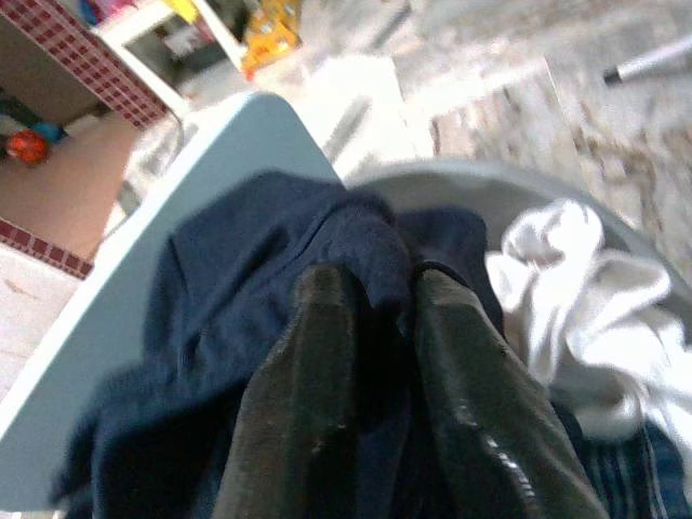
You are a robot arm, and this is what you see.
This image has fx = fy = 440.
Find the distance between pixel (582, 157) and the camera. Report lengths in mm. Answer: 921 millimetres
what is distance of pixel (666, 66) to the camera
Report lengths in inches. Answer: 37 inches
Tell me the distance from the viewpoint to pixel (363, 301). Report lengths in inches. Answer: 3 inches
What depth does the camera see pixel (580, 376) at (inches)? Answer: 7 inches
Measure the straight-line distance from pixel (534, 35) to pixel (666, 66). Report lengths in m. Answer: 0.33 metres
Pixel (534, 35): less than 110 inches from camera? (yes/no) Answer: yes
